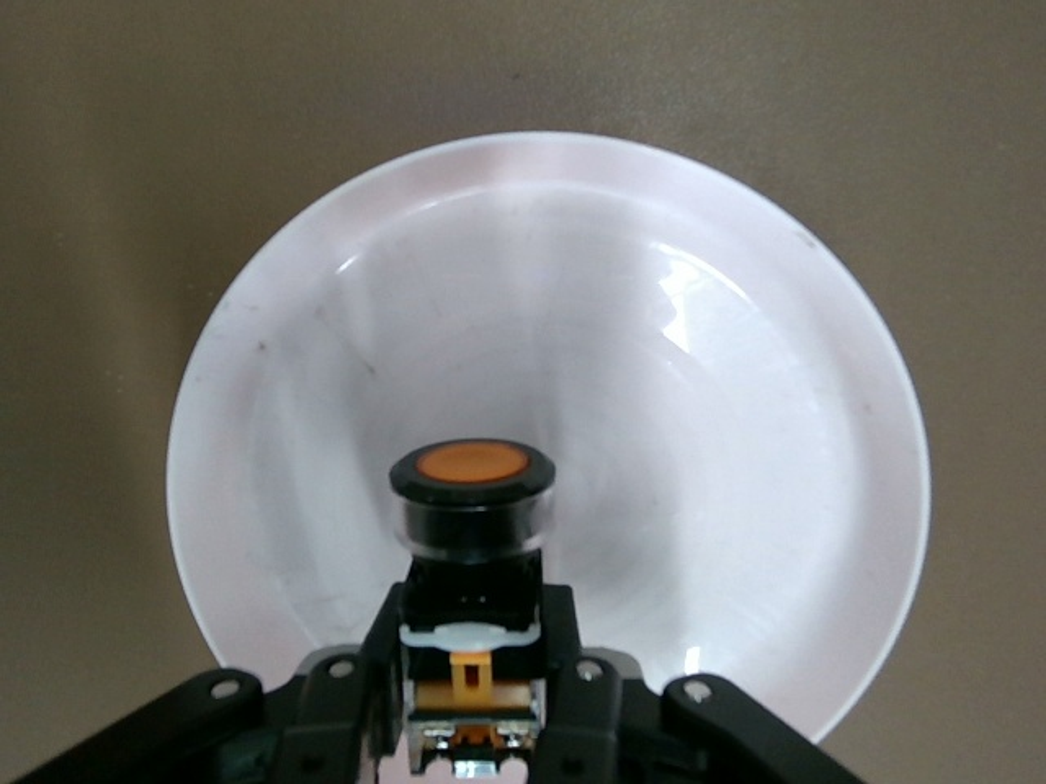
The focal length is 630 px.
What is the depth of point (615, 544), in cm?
16.8
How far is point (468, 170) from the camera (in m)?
0.141
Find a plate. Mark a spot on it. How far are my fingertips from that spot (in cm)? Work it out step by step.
Where the fingertips would meet: pixel (485, 624), depth: about 16.4 cm
Plate: pixel (594, 301), depth: about 15.2 cm
Forward = object depth - fingertip depth = 15.2 - 16.4 = -1.2 cm
Right of the fingertips: about 2.7 cm
Down from the fingertips: about -8.2 cm
Straight-line distance = sqrt(forward^2 + right^2 + down^2) = sqrt((-1.2)^2 + 2.7^2 + (-8.2)^2) = 8.7 cm
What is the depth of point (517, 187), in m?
0.143
